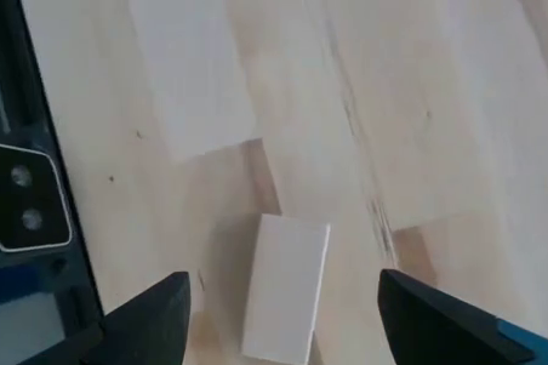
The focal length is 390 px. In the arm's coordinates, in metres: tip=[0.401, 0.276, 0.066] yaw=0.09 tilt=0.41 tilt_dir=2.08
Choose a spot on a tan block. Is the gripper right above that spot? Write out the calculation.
Tan block: at (286, 290)
Spot straight below the gripper: (298, 267)
Error right in the image ≈ -0.005 m
Error up in the image ≈ -0.010 m
Image right, in the arm's axes = (cos(yaw), sin(yaw)) = (cos(0.09), sin(0.09)) = (0.996, 0.090)
Image up, in the arm's axes = (-sin(yaw), cos(yaw)) = (-0.090, 0.996)
Move = error right · image right + error up · image up = -0.005 · (0.996, 0.090) + (-0.010) · (-0.090, 0.996) = (-0.004, -0.010) m
New position = tip + move = (0.401, 0.276) + (-0.004, -0.010) = (0.397, 0.266) m
Length of the move = √((-0.004)² + (-0.010)²) = 0.011 m
Lined up (within 0.02 m)? 0.011 < 0.02, so yes
